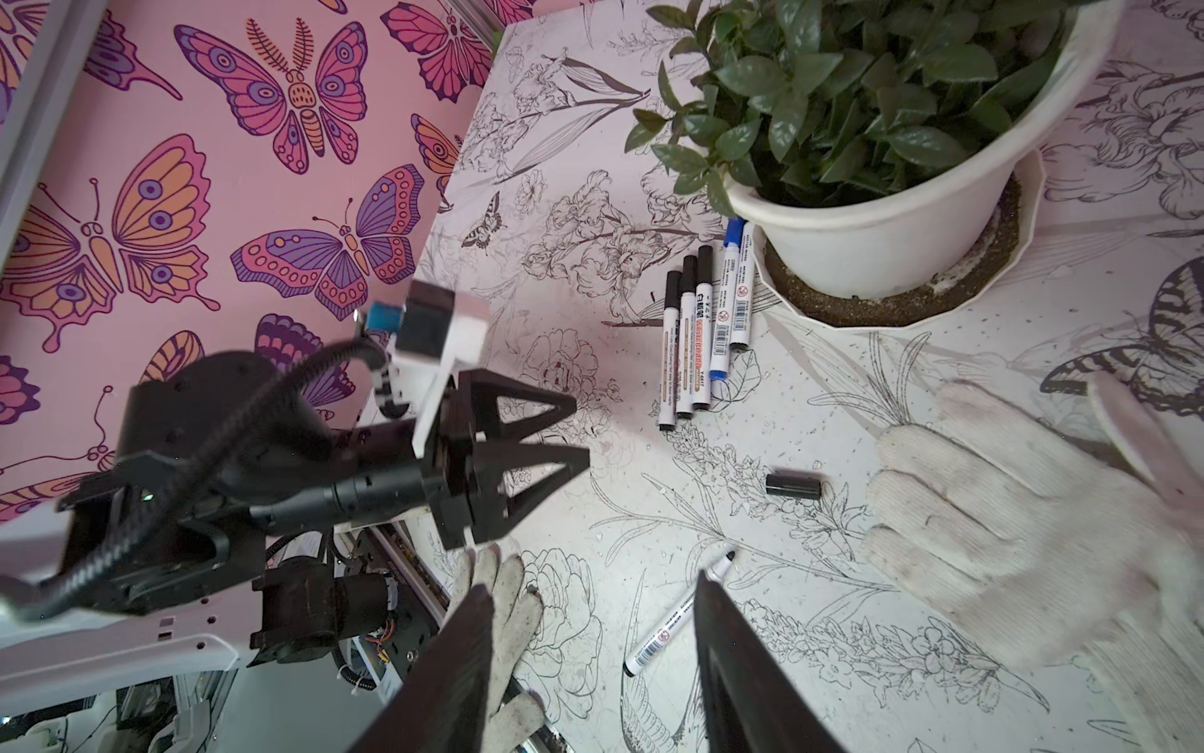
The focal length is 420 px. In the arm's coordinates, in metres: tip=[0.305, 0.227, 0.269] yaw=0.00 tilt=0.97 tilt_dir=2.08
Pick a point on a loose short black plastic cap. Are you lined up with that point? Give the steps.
Loose short black plastic cap: at (792, 485)
Spot straight below the gripper: (799, 551)
Error right in the image ≈ 0.003 m
Error up in the image ≈ 0.041 m
Image right, in the arm's axes = (cos(yaw), sin(yaw)) = (cos(0.00), sin(0.00)) = (1.000, 0.000)
Image up, in the arm's axes = (-sin(yaw), cos(yaw)) = (0.000, 1.000)
Move = error right * image right + error up * image up = 0.003 * (1.000, 0.000) + 0.041 * (0.000, 1.000) = (0.003, 0.041) m
Goal = tip + move = (0.305, 0.227) + (0.003, 0.041) = (0.308, 0.268) m
Length of the move = sqrt(0.003^2 + 0.041^2) = 0.041 m
Lined up (within 0.02 m)? 0.041 >= 0.02, so no
